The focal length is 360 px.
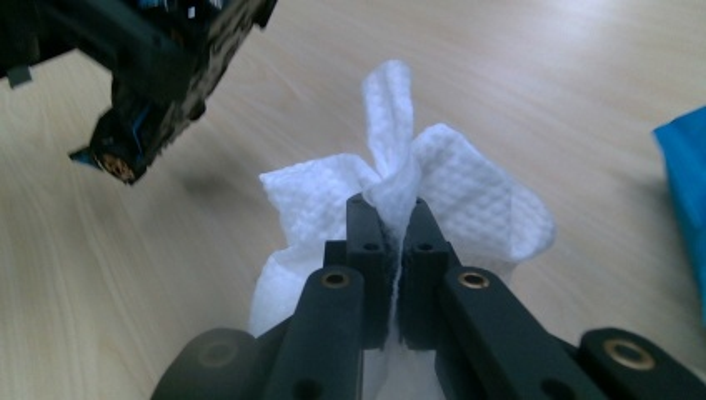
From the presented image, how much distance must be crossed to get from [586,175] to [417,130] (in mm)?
107

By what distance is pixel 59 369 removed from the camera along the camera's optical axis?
0.178 meters

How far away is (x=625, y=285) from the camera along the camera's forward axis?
16.8 centimetres

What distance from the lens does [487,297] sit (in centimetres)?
6.3

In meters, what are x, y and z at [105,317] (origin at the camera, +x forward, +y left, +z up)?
(0.192, 0.132, -0.063)

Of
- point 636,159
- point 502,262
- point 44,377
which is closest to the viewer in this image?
point 502,262

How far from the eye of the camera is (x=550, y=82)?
27.0 centimetres

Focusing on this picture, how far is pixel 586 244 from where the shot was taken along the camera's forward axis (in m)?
0.184

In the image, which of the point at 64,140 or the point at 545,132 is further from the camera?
the point at 64,140

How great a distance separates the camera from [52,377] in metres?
0.175

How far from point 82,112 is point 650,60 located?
477 mm

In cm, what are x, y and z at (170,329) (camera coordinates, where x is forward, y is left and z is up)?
(18.3, 9.3, -6.6)

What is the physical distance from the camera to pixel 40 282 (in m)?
0.213

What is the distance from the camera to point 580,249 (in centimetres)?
18.3

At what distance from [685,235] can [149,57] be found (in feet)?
0.809

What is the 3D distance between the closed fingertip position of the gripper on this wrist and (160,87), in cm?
10.1

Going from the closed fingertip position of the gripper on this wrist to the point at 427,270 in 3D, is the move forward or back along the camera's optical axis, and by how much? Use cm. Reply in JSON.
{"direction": "back", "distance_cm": 3.9}

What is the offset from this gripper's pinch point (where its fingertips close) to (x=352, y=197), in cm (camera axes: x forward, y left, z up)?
(-1.0, 0.9, 0.7)

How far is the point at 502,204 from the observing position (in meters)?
0.097

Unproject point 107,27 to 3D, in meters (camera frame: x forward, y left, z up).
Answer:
(0.126, 0.086, 0.060)

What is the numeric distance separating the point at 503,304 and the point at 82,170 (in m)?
0.318

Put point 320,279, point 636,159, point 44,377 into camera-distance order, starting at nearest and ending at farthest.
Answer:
point 320,279
point 44,377
point 636,159

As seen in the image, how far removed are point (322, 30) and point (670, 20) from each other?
305 mm

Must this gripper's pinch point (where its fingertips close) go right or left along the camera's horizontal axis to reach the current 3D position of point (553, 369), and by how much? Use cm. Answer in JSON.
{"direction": "right", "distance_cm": 1.7}

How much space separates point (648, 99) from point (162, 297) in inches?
13.09

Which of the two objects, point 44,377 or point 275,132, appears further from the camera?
point 275,132

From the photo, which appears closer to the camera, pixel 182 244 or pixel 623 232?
pixel 623 232
